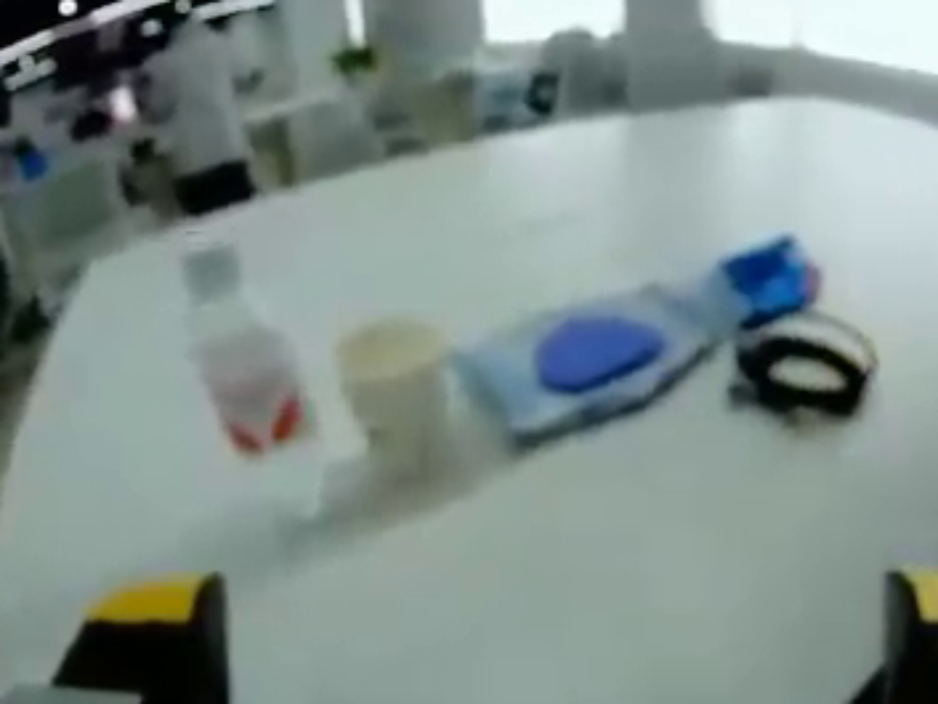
(1) Any idea how wide the white paper cup is? Answer in cm. Just the number.
Solution: 5.9
(2) Need to know how long the white paper cup is before moving on. Answer in cm. Just the number.
Solution: 10.3
